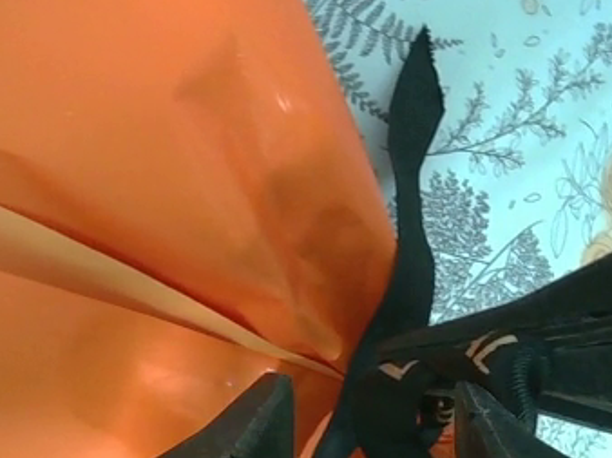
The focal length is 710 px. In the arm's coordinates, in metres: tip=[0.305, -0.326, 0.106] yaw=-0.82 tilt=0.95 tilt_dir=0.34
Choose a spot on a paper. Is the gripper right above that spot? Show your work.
Paper: at (66, 140)
Going straight down, the gripper lands at: (286, 368)
Error right in the picture ~ -0.057 m
Error up in the picture ~ 0.055 m
Picture right, in the arm's axes = (cos(yaw), sin(yaw)) = (cos(-0.82), sin(-0.82)) = (0.682, -0.731)
Picture up, in the arm's axes = (-sin(yaw), cos(yaw)) = (0.731, 0.682)
Move = error right * picture right + error up * picture up = -0.057 * (0.682, -0.731) + 0.055 * (0.731, 0.682) = (0.001, 0.079) m
Target = tip + move = (0.305, -0.326) + (0.001, 0.079) = (0.306, -0.247) m
Distance to move = sqrt(0.001**2 + 0.079**2) = 0.079 m
Lined up (within 0.02 m)? 0.079 >= 0.02, so no
